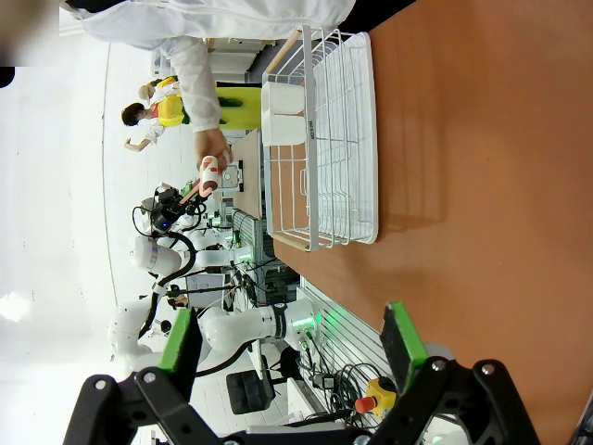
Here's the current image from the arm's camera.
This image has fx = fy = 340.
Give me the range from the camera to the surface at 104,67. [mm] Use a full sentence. The distance from the camera to the surface at 104,67 is 3518 mm.
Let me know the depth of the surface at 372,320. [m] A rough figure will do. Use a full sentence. The estimated depth of the surface at 372,320 from the camera is 0.69 m.
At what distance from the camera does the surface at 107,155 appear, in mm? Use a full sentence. Seen from the camera, the surface at 107,155 lies at a depth of 3693 mm.
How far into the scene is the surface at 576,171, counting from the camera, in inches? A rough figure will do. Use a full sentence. The distance from the camera to the surface at 576,171 is 10 in.
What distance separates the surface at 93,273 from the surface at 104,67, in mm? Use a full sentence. The surface at 93,273 and the surface at 104,67 are 2721 mm apart.
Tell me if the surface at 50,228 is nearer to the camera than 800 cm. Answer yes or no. Yes
